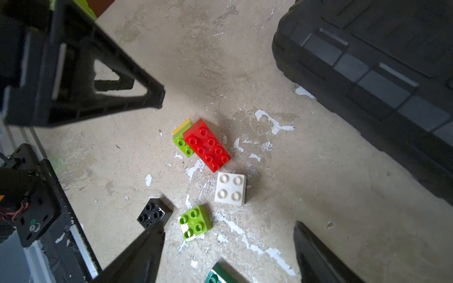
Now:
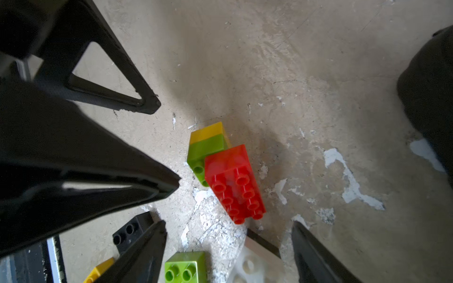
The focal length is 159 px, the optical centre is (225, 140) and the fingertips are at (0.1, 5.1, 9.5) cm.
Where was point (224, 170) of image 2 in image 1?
[192, 131]
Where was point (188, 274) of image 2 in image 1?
[194, 213]
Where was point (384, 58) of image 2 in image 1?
[268, 55]
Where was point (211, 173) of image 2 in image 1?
[186, 136]
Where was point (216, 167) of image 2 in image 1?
[188, 133]
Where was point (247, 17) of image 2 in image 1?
[190, 60]
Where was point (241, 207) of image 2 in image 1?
[213, 156]
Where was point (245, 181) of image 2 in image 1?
[204, 131]
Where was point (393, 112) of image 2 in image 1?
[282, 79]
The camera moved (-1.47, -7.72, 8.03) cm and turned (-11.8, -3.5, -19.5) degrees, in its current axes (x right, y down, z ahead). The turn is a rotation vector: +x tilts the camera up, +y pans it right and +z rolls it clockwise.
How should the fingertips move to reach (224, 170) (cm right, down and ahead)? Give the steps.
Match in image 1: (192, 131)
Lens distortion: small
Without the rotation = (192, 131) rotated by (11.8, 3.5, 19.5) degrees = (211, 89)
Shift in y = 89 - 170 = -81 px
Pixels from centre = 89 - 140 = -51 px
Depth = (focal length · move down - pixels from centre · move ahead) / shift = (159 · (-7.72) - (-51) · 8.03) / (-81) = (-1227.48 - (-409.53)) / (-81) = -817.95 / (-81) = 10.1 cm
Right of the camera ≈ 0.0 cm
Down from the camera ≈ 1.7 cm
Offset = (right, down, depth) - fingertips = (0.0, 1.7, 10.1) - (0.1, 5.1, 9.5) = (-0.1, -3.4, 0.6) cm
Between the fingers? no
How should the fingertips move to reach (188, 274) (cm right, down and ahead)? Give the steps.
Match in image 1: (194, 213)
Lens distortion: small
Without the rotation = (194, 213) rotated by (11.8, 3.5, 19.5) degrees = (190, 165)
Shift in y = 165 - 274 = -109 px
Pixels from centre = 165 - 140 = 25 px
Depth = (focal length · move down - pixels from centre · move ahead) / shift = (159 · (-7.72) - 25 · 8.03) / (-109) = (-1227.48 - 200.75) / (-109) = -1428.23 / (-109) = 13.1 cm
Right of the camera ≈ -3.1 cm
Down from the camera ≈ 10.2 cm
Offset = (right, down, depth) - fingertips = (-3.1, 10.2, 13.1) - (0.1, 5.1, 9.5) = (-3.2, 5.1, 3.6) cm
Between the fingers? no
